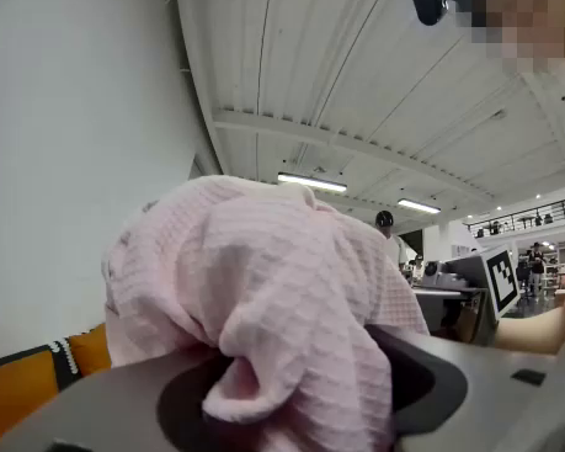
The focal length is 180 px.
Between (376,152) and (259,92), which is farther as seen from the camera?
(376,152)

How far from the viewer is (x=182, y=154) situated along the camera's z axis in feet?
7.318

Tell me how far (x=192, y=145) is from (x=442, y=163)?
4.060m

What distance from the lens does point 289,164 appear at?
3.415 m

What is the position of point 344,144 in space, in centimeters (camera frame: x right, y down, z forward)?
(85.8, -118.4, 247.5)

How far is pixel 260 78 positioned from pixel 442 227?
5.429 metres

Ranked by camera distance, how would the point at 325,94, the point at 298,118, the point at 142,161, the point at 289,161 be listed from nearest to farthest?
the point at 142,161 < the point at 325,94 < the point at 298,118 < the point at 289,161

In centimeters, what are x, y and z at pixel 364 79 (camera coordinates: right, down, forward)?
(82.3, -158.8, 159.1)

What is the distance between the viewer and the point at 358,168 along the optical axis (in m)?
3.111

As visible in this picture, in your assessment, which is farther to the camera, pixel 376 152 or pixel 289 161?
pixel 289 161

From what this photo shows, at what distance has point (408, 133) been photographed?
2163 millimetres

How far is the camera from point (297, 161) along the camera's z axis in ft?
10.875

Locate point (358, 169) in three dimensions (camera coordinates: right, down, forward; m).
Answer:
(1.360, -1.051, 3.132)

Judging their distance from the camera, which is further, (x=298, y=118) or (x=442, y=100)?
(x=298, y=118)

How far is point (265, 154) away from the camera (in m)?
3.205

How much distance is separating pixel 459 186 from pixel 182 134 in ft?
15.853

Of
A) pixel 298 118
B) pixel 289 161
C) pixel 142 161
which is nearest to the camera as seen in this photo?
pixel 142 161

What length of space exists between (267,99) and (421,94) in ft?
5.927

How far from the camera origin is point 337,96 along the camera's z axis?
1894 mm

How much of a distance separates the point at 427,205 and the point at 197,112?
494.1 cm

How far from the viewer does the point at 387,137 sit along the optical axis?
2.358 m

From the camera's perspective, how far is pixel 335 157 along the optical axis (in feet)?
9.773

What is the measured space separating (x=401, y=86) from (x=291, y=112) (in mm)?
1379
